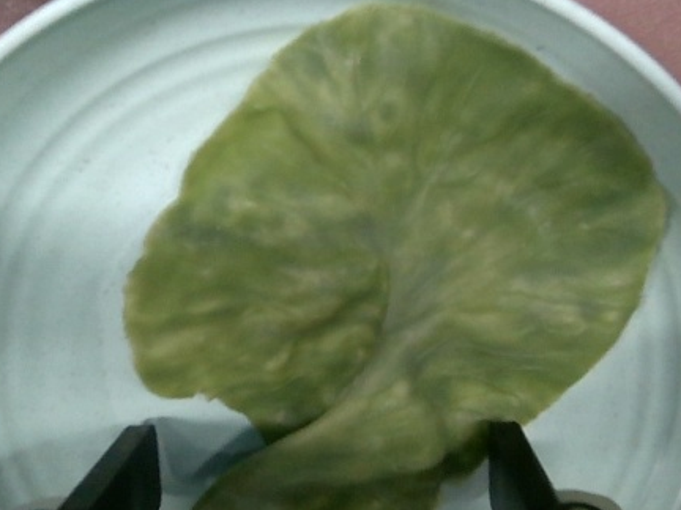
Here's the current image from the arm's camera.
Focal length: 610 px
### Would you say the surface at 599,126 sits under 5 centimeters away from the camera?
Nope

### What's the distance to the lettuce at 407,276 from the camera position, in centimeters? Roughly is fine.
Approximately 14 centimeters

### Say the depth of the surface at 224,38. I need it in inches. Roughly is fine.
Approximately 5 inches

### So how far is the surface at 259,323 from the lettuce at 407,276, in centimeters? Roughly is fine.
Approximately 3 centimeters

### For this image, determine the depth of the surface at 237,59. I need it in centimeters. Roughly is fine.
Approximately 13 centimeters

